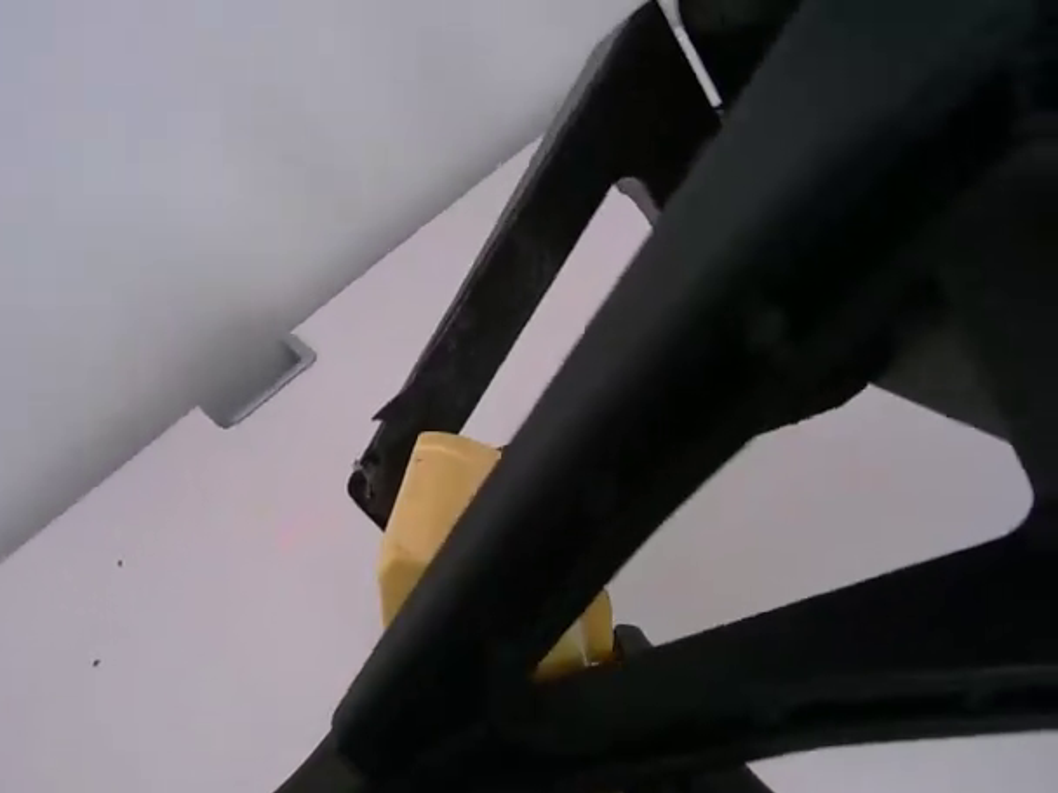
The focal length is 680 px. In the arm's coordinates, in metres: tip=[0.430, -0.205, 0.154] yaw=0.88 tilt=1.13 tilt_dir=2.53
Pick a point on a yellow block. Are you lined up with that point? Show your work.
Yellow block: at (428, 508)
Spot straight below the gripper: (519, 670)
Error right in the image ≈ -0.003 m
Error up in the image ≈ 0.003 m
Image right, in the arm's axes = (cos(yaw), sin(yaw)) = (cos(0.88), sin(0.88)) = (0.637, 0.771)
Image up, in the arm's axes = (-sin(yaw), cos(yaw)) = (-0.771, 0.637)
Move = error right × image right + error up × image up = -0.003 × (0.637, 0.771) + 0.003 × (-0.771, 0.637) = (-0.004, 0.000) m
Target = tip + move = (0.430, -0.205) + (-0.004, 0.000) = (0.426, -0.205) m
Length of the move = √((-0.004)² + 0.000²) = 0.004 m
Lined up (within 0.02 m)? 0.004 < 0.02, so yes
